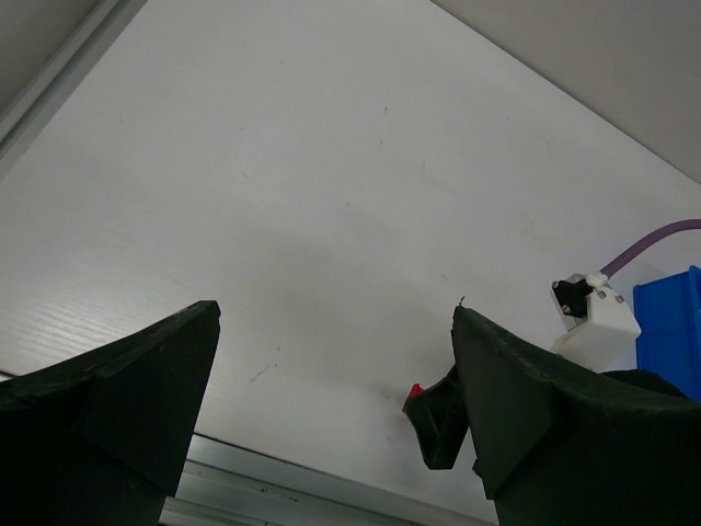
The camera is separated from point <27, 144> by 37.4 cm.
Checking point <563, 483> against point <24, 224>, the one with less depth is point <563, 483>.
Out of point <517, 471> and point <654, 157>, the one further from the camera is point <654, 157>.
